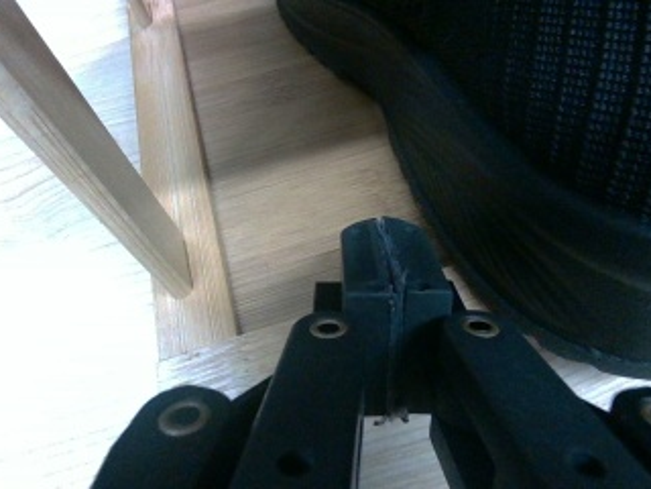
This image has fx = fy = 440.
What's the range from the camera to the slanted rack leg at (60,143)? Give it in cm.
7.0
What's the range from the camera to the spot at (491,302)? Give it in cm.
9.4
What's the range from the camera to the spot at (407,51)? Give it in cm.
10.5
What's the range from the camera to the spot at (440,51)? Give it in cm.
9.5
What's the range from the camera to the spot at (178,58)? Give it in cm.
18.2
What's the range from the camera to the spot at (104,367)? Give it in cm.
11.9
